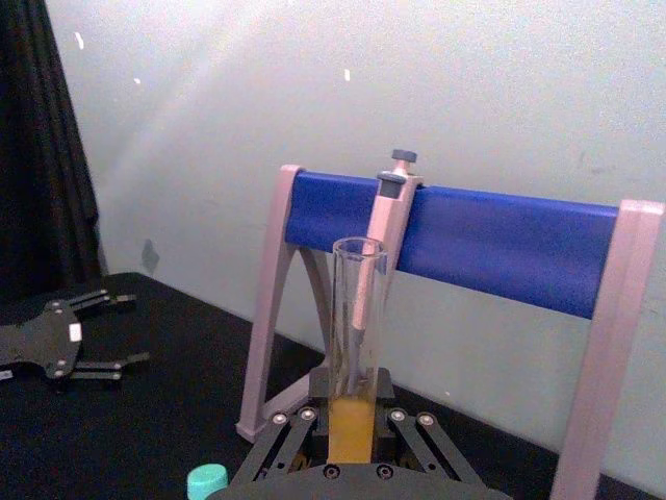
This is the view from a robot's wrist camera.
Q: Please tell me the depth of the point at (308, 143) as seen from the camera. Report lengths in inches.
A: 20.1 inches
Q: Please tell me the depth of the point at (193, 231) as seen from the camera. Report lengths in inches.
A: 28.0 inches
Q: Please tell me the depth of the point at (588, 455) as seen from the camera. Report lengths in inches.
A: 9.4 inches
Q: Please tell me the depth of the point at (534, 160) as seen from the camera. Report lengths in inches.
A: 14.1 inches
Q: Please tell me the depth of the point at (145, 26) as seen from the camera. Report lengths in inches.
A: 25.5 inches
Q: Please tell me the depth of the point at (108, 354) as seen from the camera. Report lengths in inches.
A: 22.3 inches
